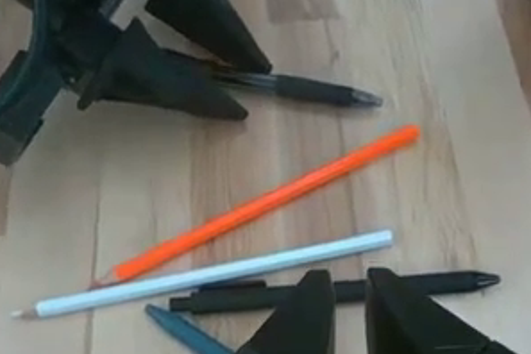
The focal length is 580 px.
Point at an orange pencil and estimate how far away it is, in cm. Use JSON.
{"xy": [404, 134], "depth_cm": 29.2}
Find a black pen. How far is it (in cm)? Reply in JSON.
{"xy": [222, 299], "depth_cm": 25.5}
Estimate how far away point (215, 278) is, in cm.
26.1
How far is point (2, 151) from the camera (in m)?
0.23
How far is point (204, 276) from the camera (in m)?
0.26
